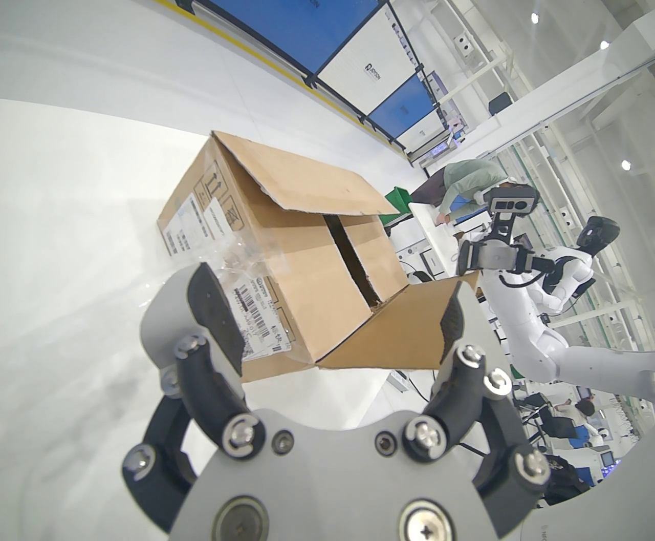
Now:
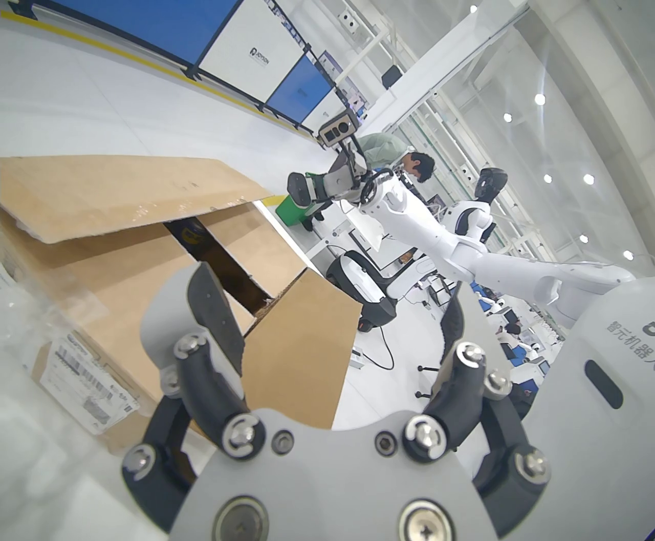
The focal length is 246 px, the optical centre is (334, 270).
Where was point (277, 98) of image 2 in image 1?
[379, 112]
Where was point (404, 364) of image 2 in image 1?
hidden
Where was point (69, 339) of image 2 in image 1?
[257, 281]
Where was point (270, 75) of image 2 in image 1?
[378, 90]
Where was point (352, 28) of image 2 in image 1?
[466, 51]
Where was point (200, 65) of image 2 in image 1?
[319, 75]
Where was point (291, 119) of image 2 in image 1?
[387, 134]
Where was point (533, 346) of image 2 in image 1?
[600, 431]
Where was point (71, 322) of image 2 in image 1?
[266, 268]
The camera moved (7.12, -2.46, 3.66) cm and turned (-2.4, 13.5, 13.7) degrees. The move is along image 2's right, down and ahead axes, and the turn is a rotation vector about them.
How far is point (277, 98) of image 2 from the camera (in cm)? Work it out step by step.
Same point in image 1: (379, 112)
Lens distortion: small
Corrected for the turn = (379, 112) rotated by (2.4, -13.5, -13.7) degrees = (280, 97)
Shift in x = 280 - 277 = 3 px, too small to triangulate
Estimated depth ≈ 355.6 cm
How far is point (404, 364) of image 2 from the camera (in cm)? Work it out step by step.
Same point in image 1: hidden, so can't triangulate
Estimated depth ≈ 252.8 cm
